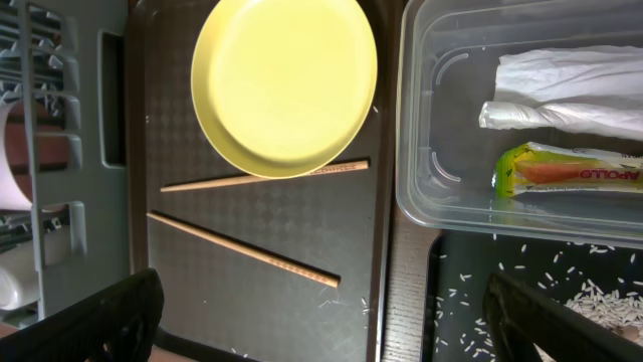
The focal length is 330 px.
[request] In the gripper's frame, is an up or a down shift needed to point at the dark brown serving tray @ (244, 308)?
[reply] Down
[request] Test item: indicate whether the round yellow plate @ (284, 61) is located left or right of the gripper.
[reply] Left
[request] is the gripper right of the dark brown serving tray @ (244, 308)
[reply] Yes
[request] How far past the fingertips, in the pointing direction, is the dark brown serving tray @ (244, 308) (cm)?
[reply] About 19.1 cm
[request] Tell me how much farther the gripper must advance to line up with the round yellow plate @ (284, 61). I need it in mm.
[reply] About 254 mm
